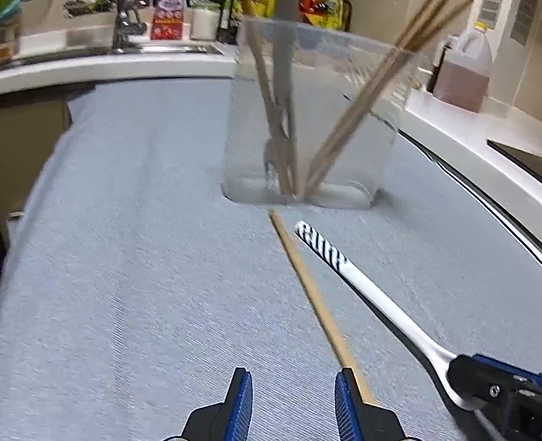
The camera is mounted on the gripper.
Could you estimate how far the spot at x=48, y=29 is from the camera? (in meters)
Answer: 0.973 m from the camera.
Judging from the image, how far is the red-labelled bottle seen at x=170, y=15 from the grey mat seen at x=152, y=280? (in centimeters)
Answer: I'd say 113.2 cm.
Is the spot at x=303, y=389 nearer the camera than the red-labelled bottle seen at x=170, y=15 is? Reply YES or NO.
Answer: YES
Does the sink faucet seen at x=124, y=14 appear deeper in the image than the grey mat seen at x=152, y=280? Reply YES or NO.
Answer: YES
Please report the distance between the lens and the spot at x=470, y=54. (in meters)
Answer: 0.767 m.
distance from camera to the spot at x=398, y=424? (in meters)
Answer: I'd estimate 0.081 m.
